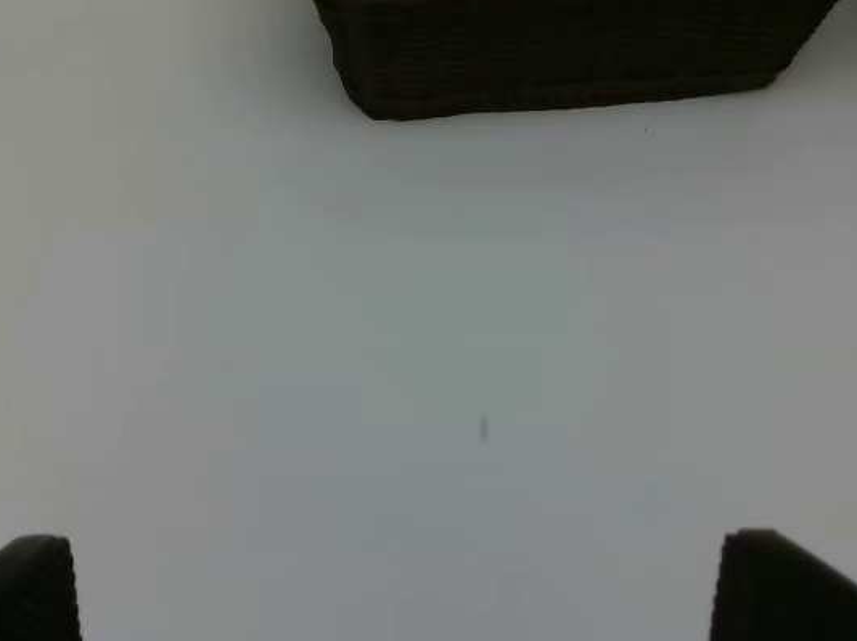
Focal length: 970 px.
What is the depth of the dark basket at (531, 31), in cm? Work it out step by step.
Real size ≈ 24.1 cm
Edges: (325, 27), (815, 27)
Size in the image = 815 − 325 = 490 px
Depth = focal length × real size / size in the image = 970 × 24.1 / 490 = 47.7 cm
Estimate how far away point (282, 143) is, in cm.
51.6
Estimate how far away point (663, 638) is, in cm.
37.1
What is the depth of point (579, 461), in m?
0.413
